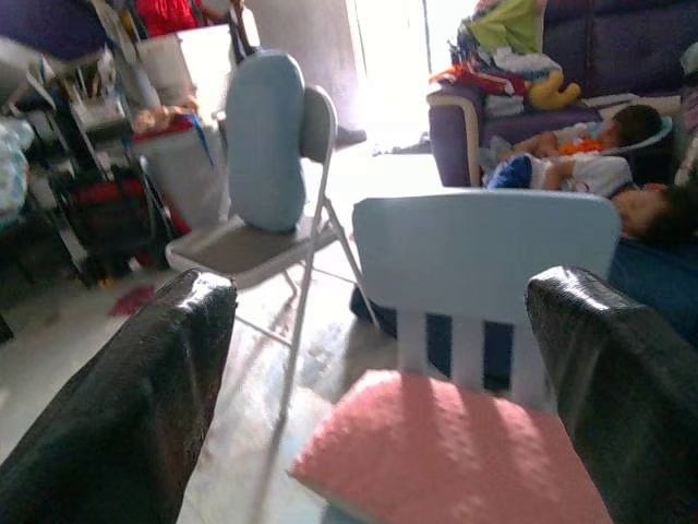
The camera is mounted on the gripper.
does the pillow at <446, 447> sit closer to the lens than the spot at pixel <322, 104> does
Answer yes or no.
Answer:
yes
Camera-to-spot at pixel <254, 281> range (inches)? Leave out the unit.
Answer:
38.7
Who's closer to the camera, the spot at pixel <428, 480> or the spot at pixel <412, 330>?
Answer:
spot at pixel <428, 480>
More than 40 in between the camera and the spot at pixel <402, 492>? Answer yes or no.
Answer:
no
